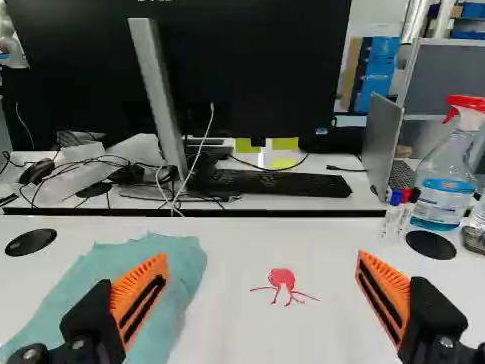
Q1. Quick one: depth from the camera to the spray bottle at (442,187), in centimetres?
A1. ~45.2 centimetres.

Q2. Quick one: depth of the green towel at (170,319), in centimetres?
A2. ~31.7 centimetres.

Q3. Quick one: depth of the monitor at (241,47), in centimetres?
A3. ~55.6 centimetres.

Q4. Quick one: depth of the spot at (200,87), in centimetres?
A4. ~59.8 centimetres.

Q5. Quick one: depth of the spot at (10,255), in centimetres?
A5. ~47.9 centimetres.

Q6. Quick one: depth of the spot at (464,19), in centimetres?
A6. ~526.3 centimetres.

